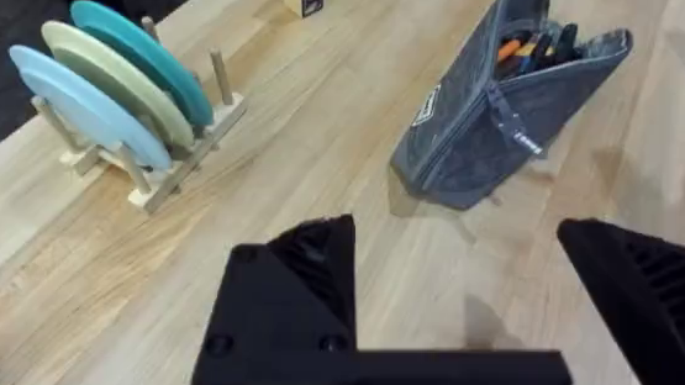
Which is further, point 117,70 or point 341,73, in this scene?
point 341,73

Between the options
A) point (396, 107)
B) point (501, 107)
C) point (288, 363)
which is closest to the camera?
point (288, 363)

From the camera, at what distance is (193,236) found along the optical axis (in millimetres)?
336

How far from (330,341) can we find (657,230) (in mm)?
366

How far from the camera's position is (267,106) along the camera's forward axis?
40.6 cm

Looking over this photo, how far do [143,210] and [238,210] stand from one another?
67mm

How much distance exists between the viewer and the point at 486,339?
12.09 inches

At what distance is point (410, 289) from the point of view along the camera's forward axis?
32.4 centimetres

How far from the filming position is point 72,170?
0.360m

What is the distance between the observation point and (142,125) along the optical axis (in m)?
0.281

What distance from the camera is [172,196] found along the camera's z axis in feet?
1.158

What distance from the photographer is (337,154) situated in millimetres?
383

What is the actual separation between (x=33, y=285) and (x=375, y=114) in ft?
0.958

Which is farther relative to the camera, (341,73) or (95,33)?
(341,73)

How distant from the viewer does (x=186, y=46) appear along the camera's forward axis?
1.447ft

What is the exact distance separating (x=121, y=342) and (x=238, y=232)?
0.340 ft

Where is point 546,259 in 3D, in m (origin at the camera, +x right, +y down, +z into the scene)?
(0.157, 0.052, 0.342)

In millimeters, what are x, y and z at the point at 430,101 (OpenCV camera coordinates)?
(71, -74, 362)

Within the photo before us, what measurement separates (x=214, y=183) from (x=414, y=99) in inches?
7.78

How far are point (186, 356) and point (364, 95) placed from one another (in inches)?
10.38

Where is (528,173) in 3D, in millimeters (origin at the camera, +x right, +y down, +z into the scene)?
(162, -17, 384)

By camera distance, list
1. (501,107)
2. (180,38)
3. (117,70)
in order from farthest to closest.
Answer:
(180,38), (501,107), (117,70)
